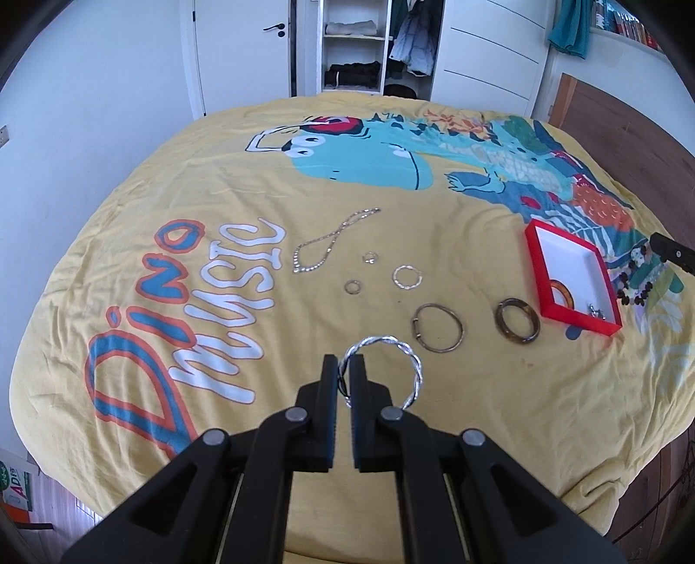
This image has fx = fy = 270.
(1) I want the one farther from the camera, the surface at column 535, row 106 or the surface at column 503, row 116.
Solution: The surface at column 535, row 106 is further away.
(2) I want the one farther from the camera, the surface at column 277, row 338 or the surface at column 448, row 88.
Solution: The surface at column 448, row 88 is further away.
(3) I want the one farther from the camera, the surface at column 461, row 418 or the surface at column 481, row 175.
Solution: The surface at column 481, row 175 is further away.
(4) Roughly how far is the surface at column 535, row 106 from the surface at column 373, row 314 in the actual scene (inches)?
Solution: Approximately 77.1 inches.
(5) Distance of the surface at column 277, row 338 relative to the surface at column 448, row 88 (inches)?
Solution: They're about 65.3 inches apart.
(6) Depth to the surface at column 373, row 314, please. [inches]
Solution: Looks like 12.9 inches.
